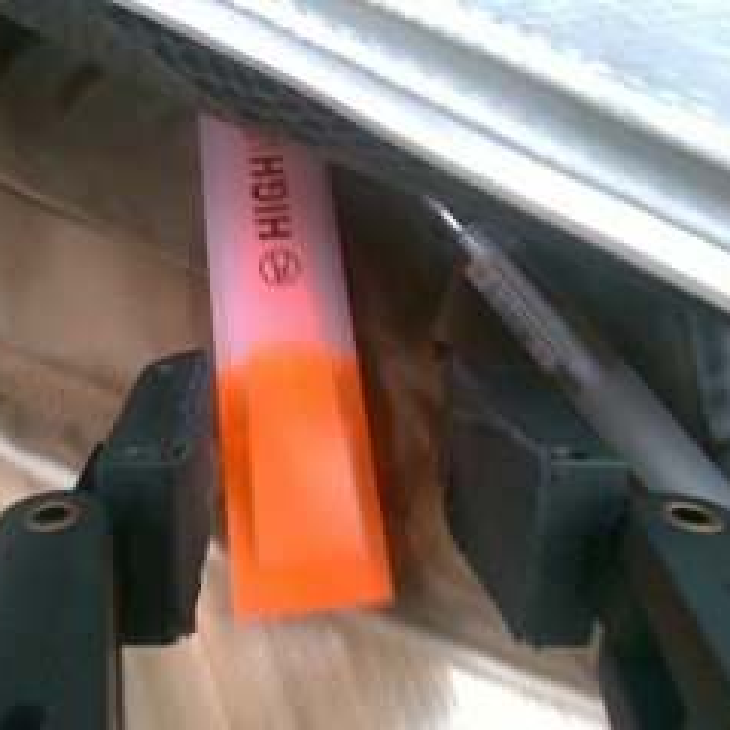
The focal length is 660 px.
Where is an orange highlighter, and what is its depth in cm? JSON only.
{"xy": [305, 512], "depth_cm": 8.5}
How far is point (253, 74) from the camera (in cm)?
8.3
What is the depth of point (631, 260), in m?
0.065
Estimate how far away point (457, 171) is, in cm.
6.8
